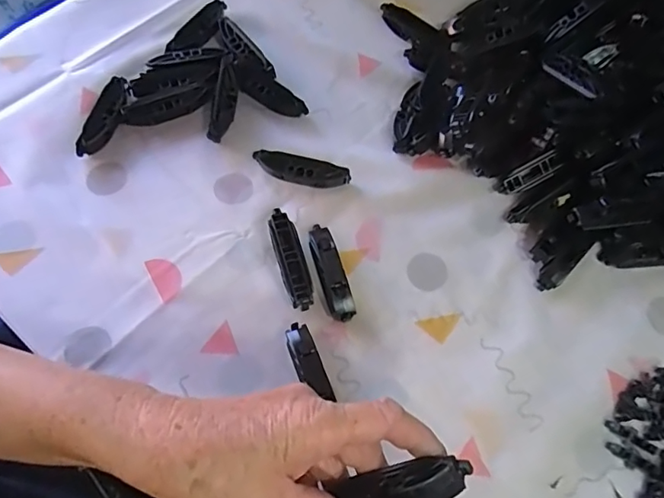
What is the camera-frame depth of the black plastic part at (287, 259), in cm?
39.3
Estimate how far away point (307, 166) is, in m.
0.420
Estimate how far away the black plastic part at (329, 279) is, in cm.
39.3
